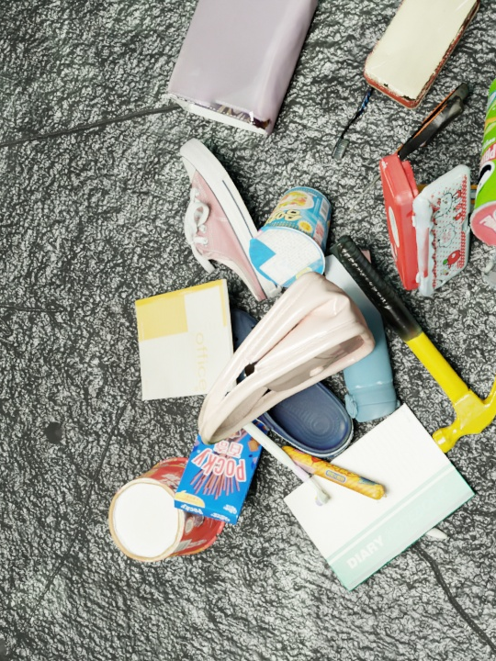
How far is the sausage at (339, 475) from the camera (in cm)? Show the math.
Edges: (283, 450), (385, 492)
Actual size parallel to the image plane ≈ 14.3 cm
Size in pixels = sqrt((385 - 283)^2 + (492 - 450)^2) = 110 px
Focal length ≈ 840 px
Depth = focal length * actual size / size in pixels = 840 * 14.3 / 110 = 109.2 cm
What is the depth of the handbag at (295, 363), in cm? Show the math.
Edges: (198, 430), (370, 329)
Actual size parallel to the image plane ≈ 23.0 cm
Size in pixels = sqrt((370 - 198)^2 + (430 - 329)^2) = 199 px
Depth = focal length * actual size / size in pixels = 840 * 23.0 / 199 = 97.1 cm
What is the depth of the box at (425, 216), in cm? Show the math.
Edges: (408, 160), (408, 290)
Actual size parallel to the image plane ≈ 15.7 cm
Size in pixels = 290 - 160 = 130 px
Depth = focal length * actual size / size in pixels = 840 * 15.7 / 130 = 101.4 cm
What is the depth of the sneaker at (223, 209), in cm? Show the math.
Edges: (188, 140), (260, 300)
Actual size parallel to the image plane ≈ 23.5 cm
Size in pixels = sqrt((260 - 188)^2 + (300 - 140)^2) = 175 px
Depth = focal length * actual size / size in pixels = 840 * 23.5 / 175 = 112.8 cm
